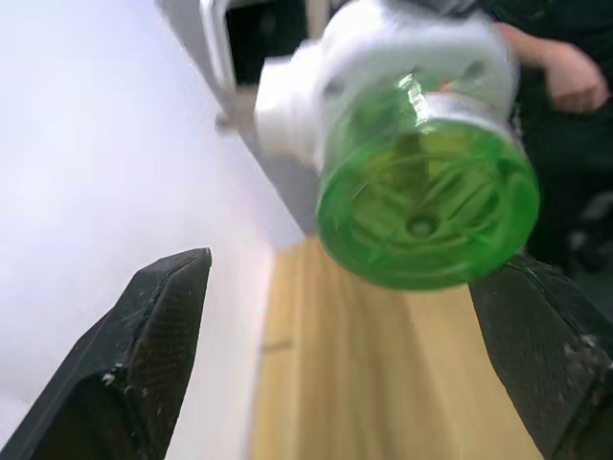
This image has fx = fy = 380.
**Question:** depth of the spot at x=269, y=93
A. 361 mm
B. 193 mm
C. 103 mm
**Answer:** C.

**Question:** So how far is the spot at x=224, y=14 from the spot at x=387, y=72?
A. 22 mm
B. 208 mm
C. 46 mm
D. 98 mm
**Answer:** D.

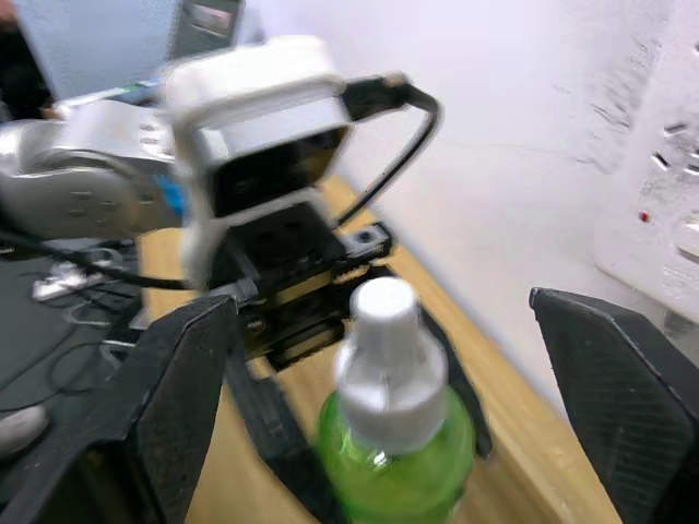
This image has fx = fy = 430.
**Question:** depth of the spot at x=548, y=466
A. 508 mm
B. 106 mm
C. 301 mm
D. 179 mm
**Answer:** C.

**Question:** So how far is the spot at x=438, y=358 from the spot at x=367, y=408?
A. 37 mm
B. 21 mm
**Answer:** B.

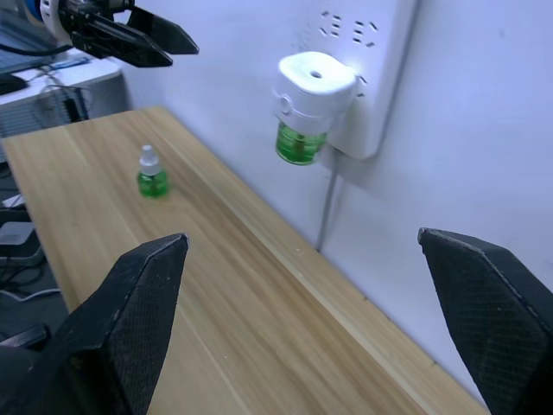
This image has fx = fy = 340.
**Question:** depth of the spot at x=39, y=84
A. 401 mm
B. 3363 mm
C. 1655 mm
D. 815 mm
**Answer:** D.

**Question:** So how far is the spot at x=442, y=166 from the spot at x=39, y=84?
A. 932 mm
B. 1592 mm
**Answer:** A.

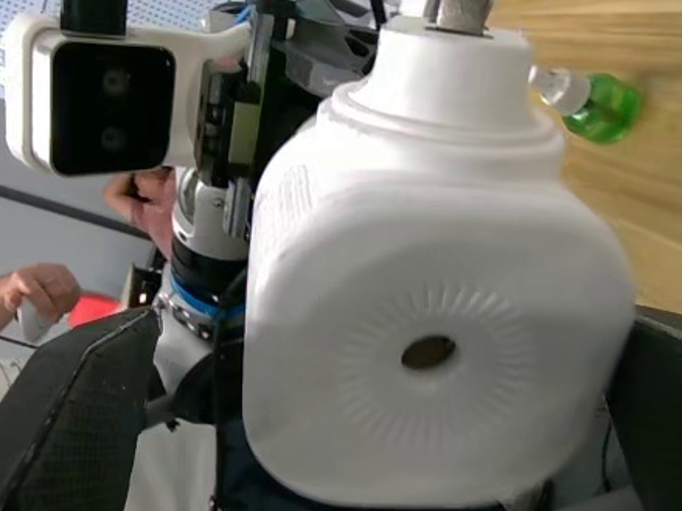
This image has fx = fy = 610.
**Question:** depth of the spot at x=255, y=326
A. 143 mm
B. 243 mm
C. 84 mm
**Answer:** C.

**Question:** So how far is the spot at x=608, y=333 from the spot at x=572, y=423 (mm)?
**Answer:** 17 mm

